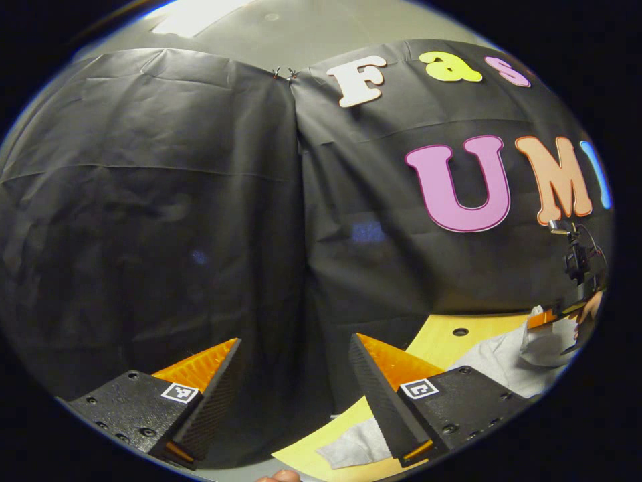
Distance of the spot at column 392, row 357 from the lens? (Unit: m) 0.104 m.
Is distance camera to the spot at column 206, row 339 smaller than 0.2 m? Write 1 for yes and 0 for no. 0
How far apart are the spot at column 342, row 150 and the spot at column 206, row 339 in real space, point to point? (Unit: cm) 80.3 cm.
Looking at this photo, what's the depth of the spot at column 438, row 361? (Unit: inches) 15.8 in.
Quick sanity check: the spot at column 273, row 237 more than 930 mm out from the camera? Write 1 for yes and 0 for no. 0
